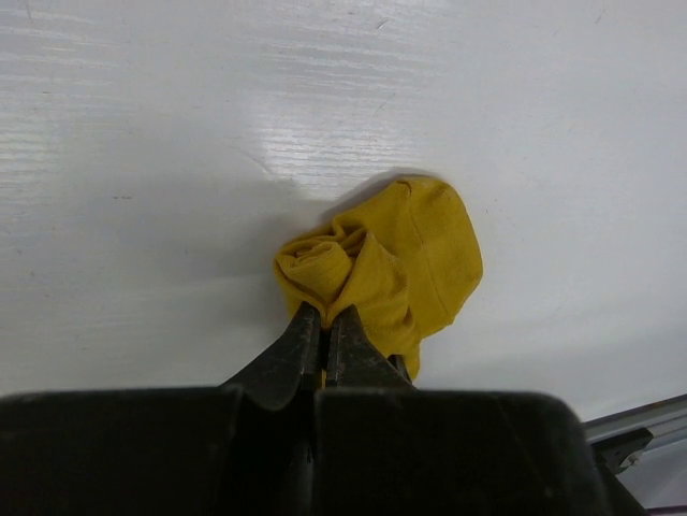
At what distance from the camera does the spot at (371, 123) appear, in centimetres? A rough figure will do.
14cm

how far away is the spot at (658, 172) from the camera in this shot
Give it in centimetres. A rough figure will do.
21cm

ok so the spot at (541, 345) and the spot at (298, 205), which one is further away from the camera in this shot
the spot at (541, 345)

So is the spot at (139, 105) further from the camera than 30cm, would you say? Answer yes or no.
no

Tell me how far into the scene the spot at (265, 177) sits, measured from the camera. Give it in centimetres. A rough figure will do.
14cm

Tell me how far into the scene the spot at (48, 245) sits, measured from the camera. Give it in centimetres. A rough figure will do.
13cm

